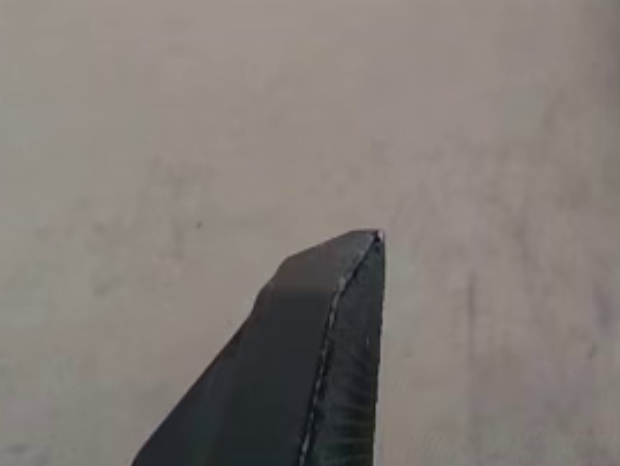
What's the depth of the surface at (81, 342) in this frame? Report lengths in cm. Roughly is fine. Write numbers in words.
fifteen centimetres
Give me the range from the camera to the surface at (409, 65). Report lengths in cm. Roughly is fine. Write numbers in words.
eighteen centimetres
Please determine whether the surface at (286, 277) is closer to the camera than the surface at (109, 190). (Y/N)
Y
